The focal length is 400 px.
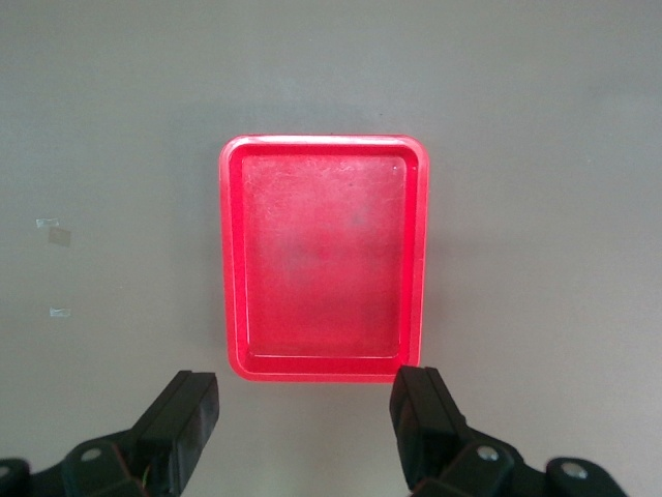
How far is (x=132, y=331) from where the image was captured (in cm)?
58.3

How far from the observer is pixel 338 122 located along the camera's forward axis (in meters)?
0.522

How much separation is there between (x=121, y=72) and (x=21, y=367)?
1.501 ft

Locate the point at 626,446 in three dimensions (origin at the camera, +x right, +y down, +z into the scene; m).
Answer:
(0.444, 0.298, 0.602)

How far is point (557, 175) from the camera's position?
528 mm

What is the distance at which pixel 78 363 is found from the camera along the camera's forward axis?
23.38 inches

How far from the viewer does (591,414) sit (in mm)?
593

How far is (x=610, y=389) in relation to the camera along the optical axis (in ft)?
1.917

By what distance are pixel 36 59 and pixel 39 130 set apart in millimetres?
89

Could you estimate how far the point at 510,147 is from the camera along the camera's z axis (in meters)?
0.523

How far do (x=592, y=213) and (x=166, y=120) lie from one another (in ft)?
1.917

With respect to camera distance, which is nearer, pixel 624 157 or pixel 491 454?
pixel 491 454

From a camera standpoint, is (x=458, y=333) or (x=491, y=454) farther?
(x=458, y=333)

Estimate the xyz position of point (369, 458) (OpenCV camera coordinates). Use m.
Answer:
(0.056, 0.321, 0.614)

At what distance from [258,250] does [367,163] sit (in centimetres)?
19.0

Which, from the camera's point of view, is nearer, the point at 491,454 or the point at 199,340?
the point at 491,454

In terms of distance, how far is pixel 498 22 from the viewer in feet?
1.626

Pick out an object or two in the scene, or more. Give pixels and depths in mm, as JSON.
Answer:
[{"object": "empty red tray", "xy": [323, 143], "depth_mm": 507}]
